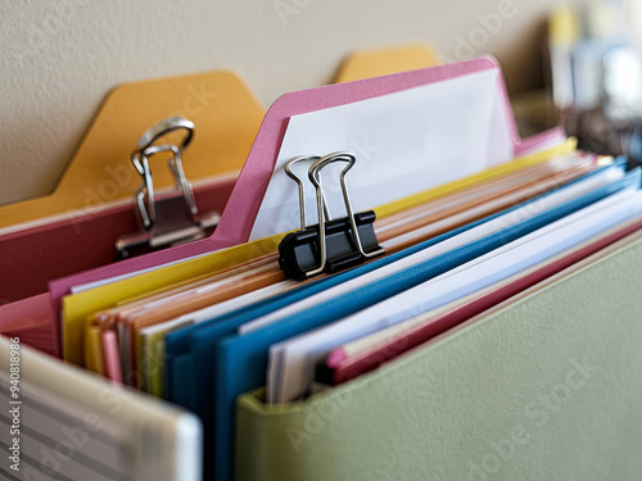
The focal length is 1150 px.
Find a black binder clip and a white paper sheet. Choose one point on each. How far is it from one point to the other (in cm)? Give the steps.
Black binder clip: pixel (167, 205), depth ≈ 46.3 cm
White paper sheet: pixel (392, 148), depth ≈ 46.4 cm
Gap across the image ≈ 9.4 cm
Depth gap = 46.4 - 46.3 = 0.1 cm
Distance = √(gap across the image² + depth gap²) = √(9.4² + 0.1²) = 9.4 cm
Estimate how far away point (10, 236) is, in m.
0.443
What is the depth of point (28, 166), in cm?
46.5
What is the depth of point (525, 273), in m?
0.410
